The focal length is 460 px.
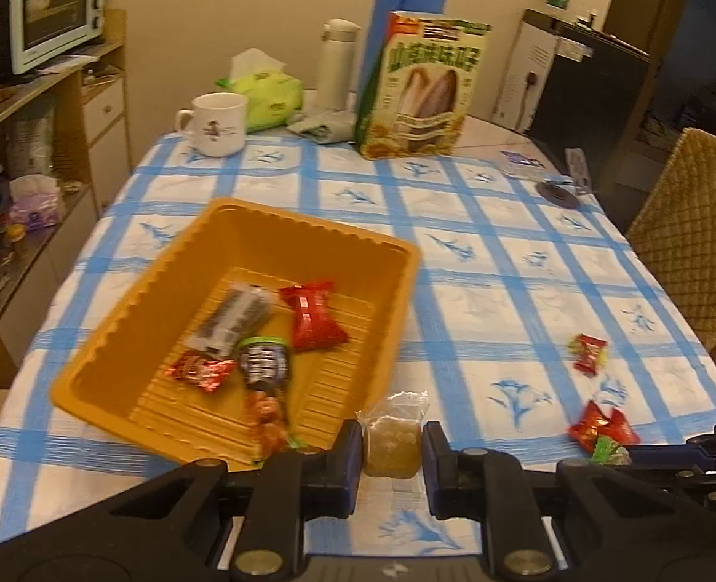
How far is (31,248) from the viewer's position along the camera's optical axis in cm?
88.5

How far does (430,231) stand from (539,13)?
0.951m

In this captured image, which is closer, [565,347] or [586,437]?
[586,437]

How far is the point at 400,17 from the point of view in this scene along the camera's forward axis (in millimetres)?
555

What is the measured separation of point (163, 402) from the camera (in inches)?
13.08

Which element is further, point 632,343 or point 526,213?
point 526,213

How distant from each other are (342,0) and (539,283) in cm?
107.8

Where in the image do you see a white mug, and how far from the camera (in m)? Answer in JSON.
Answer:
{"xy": [219, 123], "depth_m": 0.616}

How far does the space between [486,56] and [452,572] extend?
1.486 metres

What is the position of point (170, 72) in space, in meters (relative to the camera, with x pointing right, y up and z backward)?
(-0.606, 0.696, -1.258)

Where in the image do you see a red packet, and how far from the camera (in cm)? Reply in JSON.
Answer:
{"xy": [312, 317], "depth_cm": 39.2}

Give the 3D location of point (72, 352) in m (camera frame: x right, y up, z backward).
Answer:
(-0.257, -0.051, -0.350)

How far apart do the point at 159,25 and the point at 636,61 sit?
4.529 ft

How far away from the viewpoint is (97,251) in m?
0.457

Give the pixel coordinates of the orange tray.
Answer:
(381,323)

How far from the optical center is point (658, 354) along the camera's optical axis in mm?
466

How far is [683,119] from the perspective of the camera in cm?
342.9

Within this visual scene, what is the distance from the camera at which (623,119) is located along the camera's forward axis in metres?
1.071

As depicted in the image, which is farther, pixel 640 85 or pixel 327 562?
pixel 640 85

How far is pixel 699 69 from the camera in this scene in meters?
2.939

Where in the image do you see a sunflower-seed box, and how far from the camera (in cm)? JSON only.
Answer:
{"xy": [421, 95], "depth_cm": 67.0}
